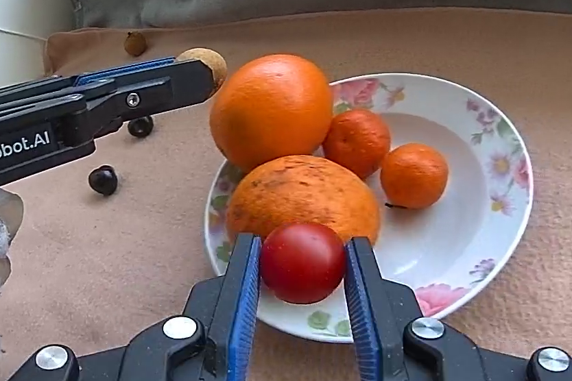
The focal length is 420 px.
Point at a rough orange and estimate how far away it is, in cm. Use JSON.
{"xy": [301, 199], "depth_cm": 17.2}
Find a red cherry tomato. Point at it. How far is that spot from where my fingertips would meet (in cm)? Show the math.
Where the fingertips would meet: at (300, 257), depth ≈ 12.9 cm
Red cherry tomato: at (303, 262), depth ≈ 11.2 cm
Forward = object depth - fingertip depth = 11.2 - 12.9 = -1.7 cm
Right of the fingertips ≈ 0.1 cm
Down from the fingertips ≈ -0.3 cm
Distance = √(forward² + right² + down²) = √((-1.7)² + 0.1² + (-0.3)²) = 1.7 cm
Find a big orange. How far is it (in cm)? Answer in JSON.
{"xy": [269, 109], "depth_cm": 21.5}
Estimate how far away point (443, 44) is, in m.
0.327
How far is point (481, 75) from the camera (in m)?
0.291
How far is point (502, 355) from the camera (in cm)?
7.2
